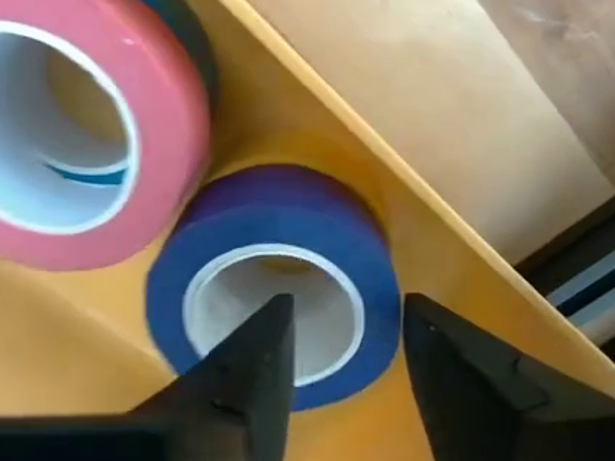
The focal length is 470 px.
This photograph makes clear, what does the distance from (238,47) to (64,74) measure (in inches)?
1.85

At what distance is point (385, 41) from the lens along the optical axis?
129mm

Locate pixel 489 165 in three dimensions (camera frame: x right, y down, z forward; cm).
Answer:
(5.6, -2.0, 14.3)

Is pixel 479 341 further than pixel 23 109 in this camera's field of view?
No

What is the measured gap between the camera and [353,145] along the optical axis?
0.136m

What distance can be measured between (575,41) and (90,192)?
0.430ft

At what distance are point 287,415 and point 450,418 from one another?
0.031 meters

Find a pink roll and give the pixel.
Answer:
(41,129)

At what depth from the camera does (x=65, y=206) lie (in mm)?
103

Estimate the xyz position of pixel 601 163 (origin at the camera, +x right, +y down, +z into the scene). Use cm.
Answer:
(8.9, -2.1, 14.1)

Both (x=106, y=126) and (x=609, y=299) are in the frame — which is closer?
(x=106, y=126)

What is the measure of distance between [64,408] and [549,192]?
0.566 feet

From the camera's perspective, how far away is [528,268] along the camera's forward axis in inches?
6.14

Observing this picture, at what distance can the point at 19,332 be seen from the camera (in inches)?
6.12

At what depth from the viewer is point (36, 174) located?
4.24 inches

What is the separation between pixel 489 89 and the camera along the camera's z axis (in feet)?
0.436

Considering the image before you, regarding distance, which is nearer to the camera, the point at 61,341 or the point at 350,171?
the point at 350,171

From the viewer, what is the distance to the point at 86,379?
0.163m
